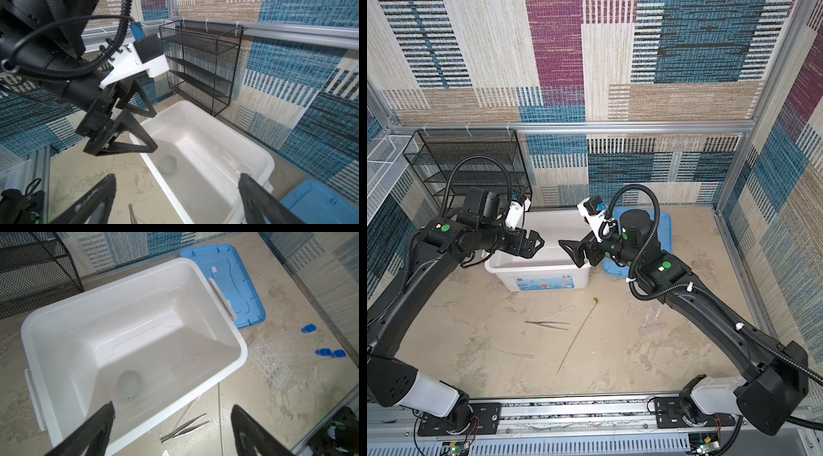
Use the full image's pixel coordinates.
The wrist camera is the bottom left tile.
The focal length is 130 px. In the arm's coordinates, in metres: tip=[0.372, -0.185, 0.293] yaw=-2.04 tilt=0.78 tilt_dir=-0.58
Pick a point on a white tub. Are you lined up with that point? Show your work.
White tub: at (124, 282)
Spot straight below the gripper: (160, 391)
Gap right in the image ≈ -0.075 m
Gap up in the image ≈ 0.188 m
Image right, in the arm's axes = (cos(yaw), sin(yaw)) = (cos(-2.04), sin(-2.04)) = (-0.452, -0.892)
Image up, in the arm's axes = (-sin(yaw), cos(yaw)) = (0.892, -0.452)
Move = gap right · image right + gap up · image up = -0.075 · (-0.452, -0.892) + 0.188 · (0.892, -0.452) = (0.202, -0.018) m
Target = tip + move = (0.372, -0.185) + (0.202, -0.018) = (0.574, -0.203) m
Distance to move = √(0.202² + (-0.018)²) = 0.203 m
Lined up (within 0.02 m)? 0.203 ≥ 0.02, so no
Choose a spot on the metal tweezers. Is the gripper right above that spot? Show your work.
Metal tweezers: at (184, 428)
Spot straight below the gripper: (160, 391)
Gap right in the image ≈ 0.065 m
Gap up in the image ≈ -0.089 m
Image right, in the arm's axes = (cos(yaw), sin(yaw)) = (cos(-2.04), sin(-2.04)) = (-0.452, -0.892)
Image up, in the arm's axes = (-sin(yaw), cos(yaw)) = (0.892, -0.452)
Move = gap right · image right + gap up · image up = 0.065 · (-0.452, -0.892) + (-0.089) · (0.892, -0.452) = (-0.109, -0.018) m
Target = tip + move = (0.372, -0.185) + (-0.109, -0.018) = (0.263, -0.203) m
Distance to move = √((-0.109)² + (-0.018)²) = 0.110 m
Lined up (within 0.02 m)? 0.110 ≥ 0.02, so no
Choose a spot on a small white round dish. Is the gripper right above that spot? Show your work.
Small white round dish: at (129, 384)
Spot straight below the gripper: (160, 391)
Gap right in the image ≈ -0.087 m
Gap up in the image ≈ 0.019 m
Image right, in the arm's axes = (cos(yaw), sin(yaw)) = (cos(-2.04), sin(-2.04)) = (-0.452, -0.892)
Image up, in the arm's axes = (-sin(yaw), cos(yaw)) = (0.892, -0.452)
Move = gap right · image right + gap up · image up = -0.087 · (-0.452, -0.892) + 0.019 · (0.892, -0.452) = (0.056, 0.069) m
Target = tip + move = (0.372, -0.185) + (0.056, 0.069) = (0.428, -0.116) m
Distance to move = √(0.056² + 0.069²) = 0.089 m
Lined up (within 0.02 m)? 0.089 ≥ 0.02, so no
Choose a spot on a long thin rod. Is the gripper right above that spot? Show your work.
Long thin rod: at (220, 416)
Spot straight below the gripper: (160, 391)
Gap right in the image ≈ 0.172 m
Gap up in the image ≈ -0.067 m
Image right, in the arm's axes = (cos(yaw), sin(yaw)) = (cos(-2.04), sin(-2.04)) = (-0.452, -0.892)
Image up, in the arm's axes = (-sin(yaw), cos(yaw)) = (0.892, -0.452)
Move = gap right · image right + gap up · image up = 0.172 · (-0.452, -0.892) + (-0.067) · (0.892, -0.452) = (-0.138, -0.123) m
Target = tip + move = (0.372, -0.185) + (-0.138, -0.123) = (0.234, -0.308) m
Distance to move = √((-0.138)² + (-0.123)²) = 0.185 m
Lined up (within 0.02 m)? 0.185 ≥ 0.02, so no
